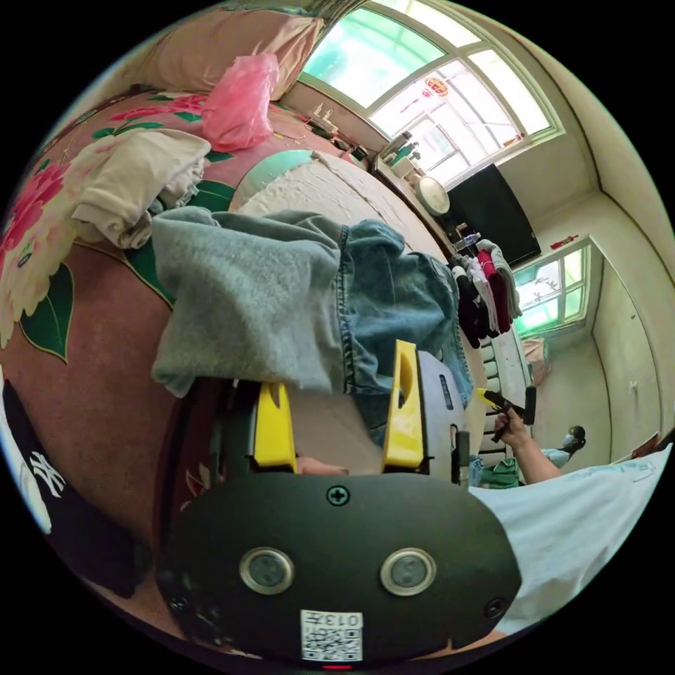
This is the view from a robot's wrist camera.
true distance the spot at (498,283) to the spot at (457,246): 89.3 cm.
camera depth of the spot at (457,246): 126.0 cm.
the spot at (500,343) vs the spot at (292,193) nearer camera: The spot at (292,193).
